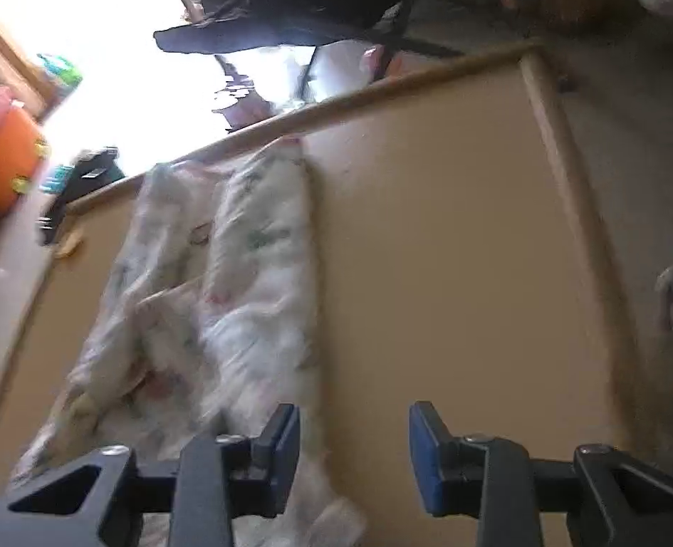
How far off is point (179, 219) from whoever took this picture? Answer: Point (179, 219) sits about 14.2 inches away.
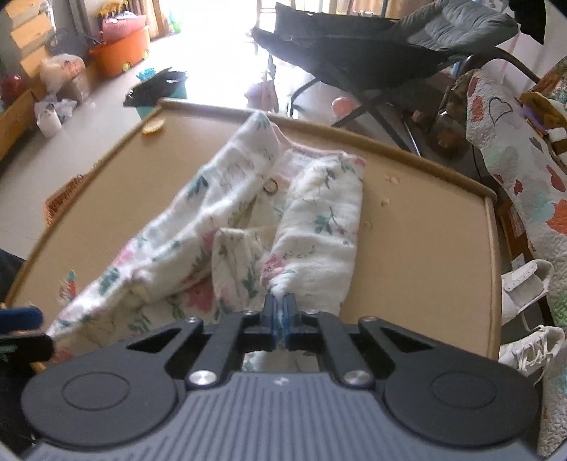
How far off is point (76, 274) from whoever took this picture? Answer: Point (76, 274) sits about 7.9 inches away.
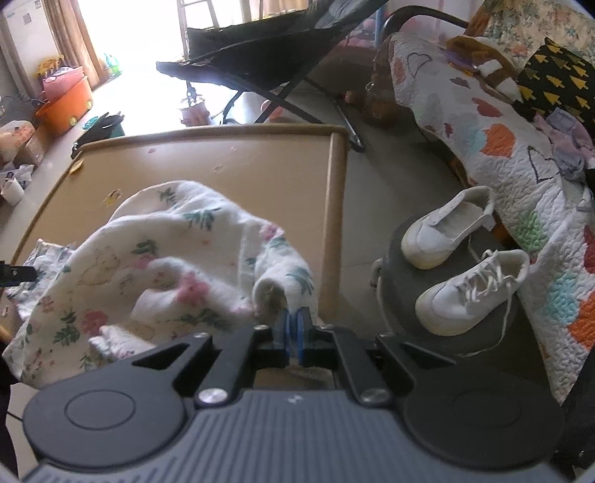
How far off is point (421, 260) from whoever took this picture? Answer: Point (421, 260) sits about 16.9 inches away.
